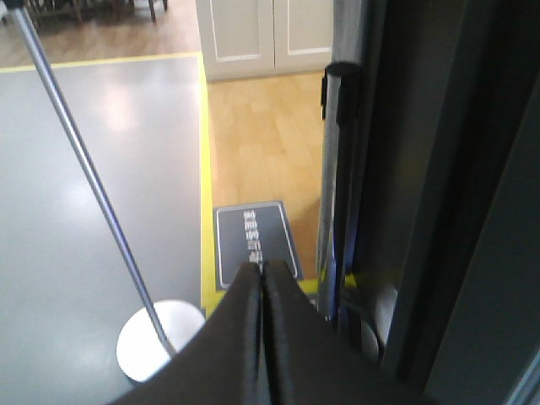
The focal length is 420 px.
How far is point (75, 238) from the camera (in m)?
1.713
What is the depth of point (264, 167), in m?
2.035
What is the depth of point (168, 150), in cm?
220.6
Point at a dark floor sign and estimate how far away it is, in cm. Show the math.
Position in the image: (251, 231)
Endpoints: (216, 249), (292, 239)
Apparent size = √((292 − 216)² + (249 − 239)²) = 77 px
Physical size ≈ 29.8 cm
Depth = focal length × physical size ÷ apparent size = 420 × 29.8 ÷ 77 = 162.5 cm
